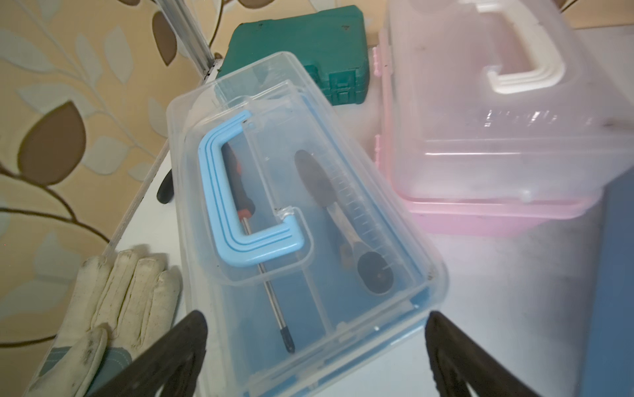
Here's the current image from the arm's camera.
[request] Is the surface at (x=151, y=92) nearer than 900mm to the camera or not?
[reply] Yes
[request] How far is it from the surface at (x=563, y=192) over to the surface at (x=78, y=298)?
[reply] 502mm
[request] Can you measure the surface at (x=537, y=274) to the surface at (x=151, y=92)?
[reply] 627mm
